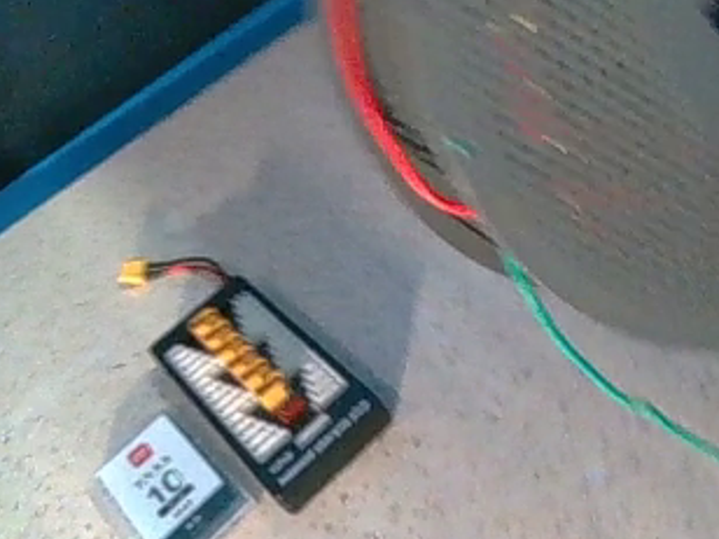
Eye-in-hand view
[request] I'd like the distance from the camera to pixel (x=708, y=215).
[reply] 20.6 cm.
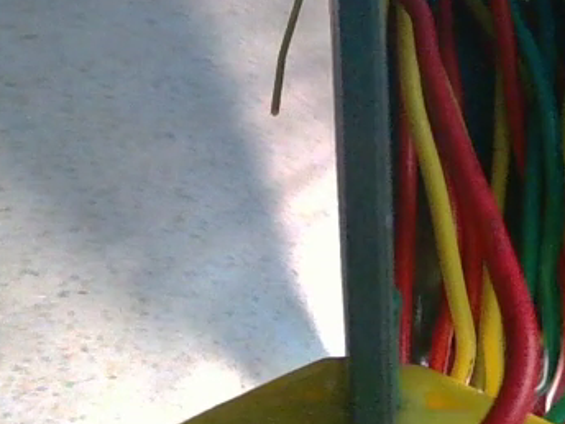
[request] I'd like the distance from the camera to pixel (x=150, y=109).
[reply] 38.6 cm.
